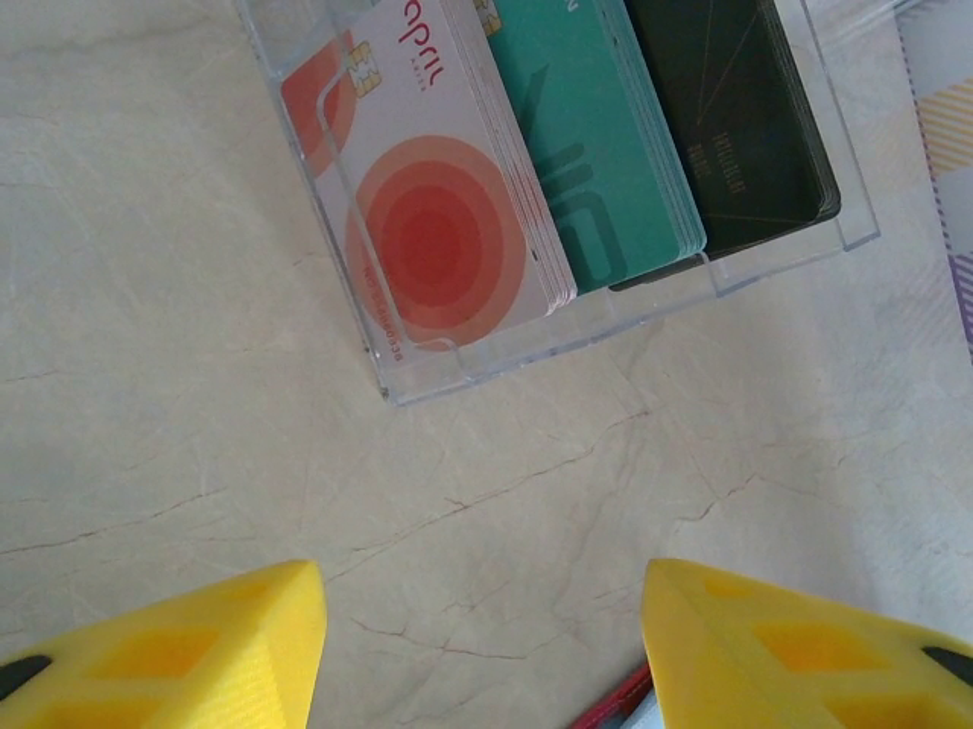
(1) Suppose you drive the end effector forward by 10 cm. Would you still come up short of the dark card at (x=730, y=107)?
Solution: No
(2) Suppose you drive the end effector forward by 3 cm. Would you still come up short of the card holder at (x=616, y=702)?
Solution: Yes
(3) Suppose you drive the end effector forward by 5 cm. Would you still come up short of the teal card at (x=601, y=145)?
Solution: Yes
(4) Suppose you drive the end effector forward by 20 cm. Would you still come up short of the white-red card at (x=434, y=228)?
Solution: No
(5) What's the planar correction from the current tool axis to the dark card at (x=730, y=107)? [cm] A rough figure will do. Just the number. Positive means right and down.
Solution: (6, -7)
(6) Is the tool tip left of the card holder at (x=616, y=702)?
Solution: Yes
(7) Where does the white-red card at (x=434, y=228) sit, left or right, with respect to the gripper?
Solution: left
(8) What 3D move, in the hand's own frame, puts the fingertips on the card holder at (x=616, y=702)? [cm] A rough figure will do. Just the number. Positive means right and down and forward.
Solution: (5, 12, 6)
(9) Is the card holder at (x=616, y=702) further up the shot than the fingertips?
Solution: No
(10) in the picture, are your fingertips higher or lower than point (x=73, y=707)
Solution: Higher
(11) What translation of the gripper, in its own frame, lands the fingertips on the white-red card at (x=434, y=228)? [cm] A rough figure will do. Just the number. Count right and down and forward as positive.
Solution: (-1, -4, 8)
